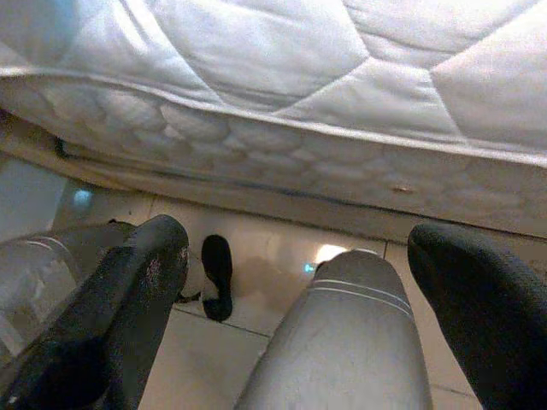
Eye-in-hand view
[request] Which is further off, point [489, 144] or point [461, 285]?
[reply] point [489, 144]
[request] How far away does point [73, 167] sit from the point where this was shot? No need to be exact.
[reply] approx. 605mm
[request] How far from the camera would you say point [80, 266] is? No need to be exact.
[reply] approx. 280mm
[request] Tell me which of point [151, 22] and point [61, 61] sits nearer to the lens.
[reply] point [151, 22]
